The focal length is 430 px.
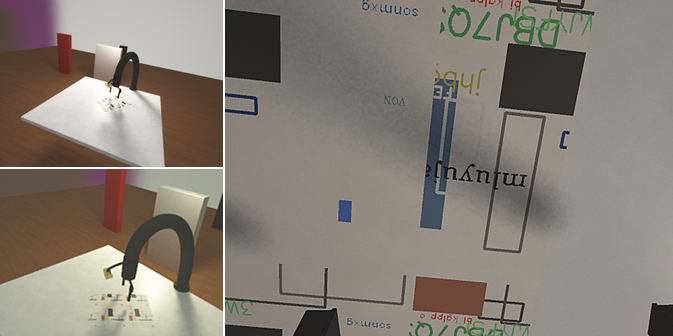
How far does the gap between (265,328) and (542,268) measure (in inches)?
4.69

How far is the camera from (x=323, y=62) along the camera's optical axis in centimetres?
14.8

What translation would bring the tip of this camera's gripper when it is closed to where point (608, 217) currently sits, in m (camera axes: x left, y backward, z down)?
(-0.047, -0.020, -0.033)

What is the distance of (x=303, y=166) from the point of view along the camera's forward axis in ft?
0.522

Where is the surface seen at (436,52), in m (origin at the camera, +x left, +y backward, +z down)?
(0.004, -0.147, -0.040)

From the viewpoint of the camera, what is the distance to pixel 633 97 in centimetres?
15.3

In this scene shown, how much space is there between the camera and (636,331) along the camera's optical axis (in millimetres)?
184

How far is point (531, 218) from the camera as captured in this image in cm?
16.7

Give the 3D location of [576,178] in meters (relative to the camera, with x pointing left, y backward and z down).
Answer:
(-0.048, -0.162, 0.004)

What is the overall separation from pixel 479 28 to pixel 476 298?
0.348 feet

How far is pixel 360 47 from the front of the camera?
146mm

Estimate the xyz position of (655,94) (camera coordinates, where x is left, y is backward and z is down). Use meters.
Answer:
(-0.074, -0.152, -0.026)

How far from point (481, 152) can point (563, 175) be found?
33mm

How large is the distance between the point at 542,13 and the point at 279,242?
0.427ft

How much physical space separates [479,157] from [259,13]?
89mm

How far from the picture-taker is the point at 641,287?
17.7 cm

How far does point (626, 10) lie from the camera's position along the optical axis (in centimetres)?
14.3

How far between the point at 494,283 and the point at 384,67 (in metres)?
0.096

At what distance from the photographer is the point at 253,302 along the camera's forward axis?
0.581 ft
